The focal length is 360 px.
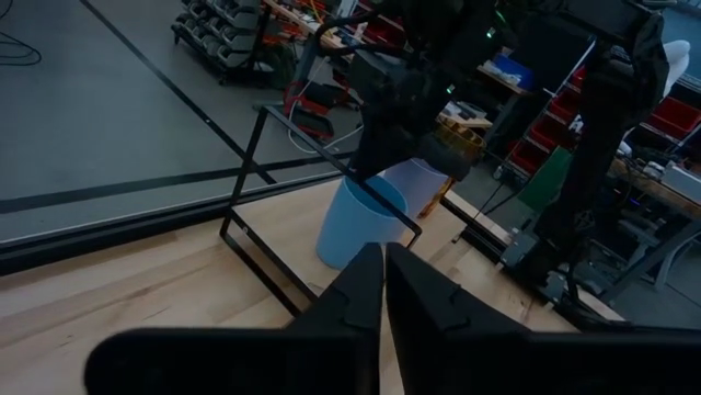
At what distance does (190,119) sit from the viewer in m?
2.328

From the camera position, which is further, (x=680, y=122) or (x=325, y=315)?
(x=680, y=122)

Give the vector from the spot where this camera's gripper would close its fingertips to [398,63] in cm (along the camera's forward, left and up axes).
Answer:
(20.2, -3.0, 14.0)

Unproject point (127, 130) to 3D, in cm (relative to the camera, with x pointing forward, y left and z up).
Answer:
(194.3, 124.4, 39.0)

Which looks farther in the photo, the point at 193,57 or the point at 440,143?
the point at 193,57

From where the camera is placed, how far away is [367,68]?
30.7 cm

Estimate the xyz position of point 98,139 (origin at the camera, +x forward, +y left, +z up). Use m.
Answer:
(1.779, 1.290, 0.308)

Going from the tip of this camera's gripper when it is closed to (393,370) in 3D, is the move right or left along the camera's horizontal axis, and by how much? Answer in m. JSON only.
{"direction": "right", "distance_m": 0.035}

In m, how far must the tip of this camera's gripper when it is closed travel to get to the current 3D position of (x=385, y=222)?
0.247

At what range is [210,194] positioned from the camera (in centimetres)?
182.0

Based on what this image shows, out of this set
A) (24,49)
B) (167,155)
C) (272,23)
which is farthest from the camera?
(272,23)

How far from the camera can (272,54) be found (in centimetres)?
320.6

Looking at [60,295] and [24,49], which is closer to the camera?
[60,295]

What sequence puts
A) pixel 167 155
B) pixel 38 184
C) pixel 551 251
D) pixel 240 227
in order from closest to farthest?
1. pixel 240 227
2. pixel 551 251
3. pixel 38 184
4. pixel 167 155

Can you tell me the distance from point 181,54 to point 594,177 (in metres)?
3.404

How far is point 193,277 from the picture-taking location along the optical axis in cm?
37.4

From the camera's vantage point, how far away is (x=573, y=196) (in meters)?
0.561

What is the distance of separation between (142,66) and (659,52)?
119.47 inches

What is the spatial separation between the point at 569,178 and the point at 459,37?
14.31 inches

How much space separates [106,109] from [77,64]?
1.825ft

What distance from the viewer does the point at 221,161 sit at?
210.6 cm

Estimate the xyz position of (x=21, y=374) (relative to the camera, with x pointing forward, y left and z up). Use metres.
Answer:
(0.250, 0.235, -0.123)

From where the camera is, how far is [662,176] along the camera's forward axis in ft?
6.574

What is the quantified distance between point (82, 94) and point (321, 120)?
165.7cm

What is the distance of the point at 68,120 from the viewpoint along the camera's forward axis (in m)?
1.794

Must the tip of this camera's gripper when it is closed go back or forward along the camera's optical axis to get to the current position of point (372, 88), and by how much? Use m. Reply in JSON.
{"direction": "forward", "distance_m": 0.198}

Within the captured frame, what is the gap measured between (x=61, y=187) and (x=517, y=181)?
12.625ft
